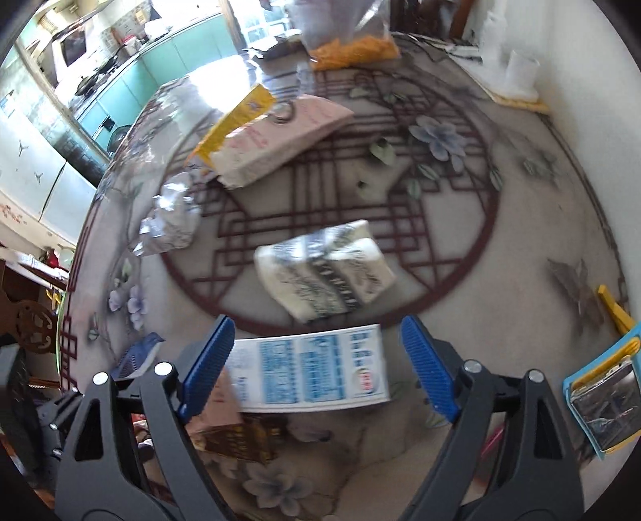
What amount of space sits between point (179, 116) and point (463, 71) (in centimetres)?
54.6

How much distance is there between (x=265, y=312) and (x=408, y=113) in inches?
11.36

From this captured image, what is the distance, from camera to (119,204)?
295 mm

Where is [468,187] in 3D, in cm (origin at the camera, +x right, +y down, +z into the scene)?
(15.3, -6.5, 21.4)

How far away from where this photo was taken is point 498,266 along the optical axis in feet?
0.588

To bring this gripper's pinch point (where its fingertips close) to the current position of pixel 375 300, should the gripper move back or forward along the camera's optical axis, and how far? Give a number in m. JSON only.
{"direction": "forward", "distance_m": 0.058}

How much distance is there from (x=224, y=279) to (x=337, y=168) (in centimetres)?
15.6

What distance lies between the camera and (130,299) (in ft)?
0.728

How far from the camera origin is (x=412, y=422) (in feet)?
0.473

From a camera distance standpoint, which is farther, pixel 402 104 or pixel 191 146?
pixel 191 146

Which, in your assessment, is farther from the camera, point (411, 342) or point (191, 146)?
point (191, 146)

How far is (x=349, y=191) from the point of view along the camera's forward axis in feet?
0.755

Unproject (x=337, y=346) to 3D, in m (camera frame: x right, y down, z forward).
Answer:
(0.011, 0.058, 0.142)

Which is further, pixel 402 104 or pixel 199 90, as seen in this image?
pixel 199 90

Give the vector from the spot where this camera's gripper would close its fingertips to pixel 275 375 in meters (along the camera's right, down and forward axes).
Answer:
(-0.028, 0.041, 0.010)

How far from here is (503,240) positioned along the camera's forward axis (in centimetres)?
18.7

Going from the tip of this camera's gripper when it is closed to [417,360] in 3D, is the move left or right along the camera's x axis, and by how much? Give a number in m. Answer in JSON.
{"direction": "right", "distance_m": 0.040}

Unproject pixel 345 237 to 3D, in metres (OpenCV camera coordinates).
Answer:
(0.017, -0.009, 0.163)

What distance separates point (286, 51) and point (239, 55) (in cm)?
17.1

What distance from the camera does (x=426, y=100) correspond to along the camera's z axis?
10.94 inches

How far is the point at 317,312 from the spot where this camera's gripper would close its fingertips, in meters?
0.045

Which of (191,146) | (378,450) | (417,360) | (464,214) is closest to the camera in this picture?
(417,360)

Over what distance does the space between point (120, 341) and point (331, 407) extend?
0.251 m

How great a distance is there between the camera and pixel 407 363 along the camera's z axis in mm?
164

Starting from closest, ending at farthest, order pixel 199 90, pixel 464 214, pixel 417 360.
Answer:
pixel 417 360, pixel 464 214, pixel 199 90

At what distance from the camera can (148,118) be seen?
0.403 metres

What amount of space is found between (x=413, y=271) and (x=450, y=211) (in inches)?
2.87
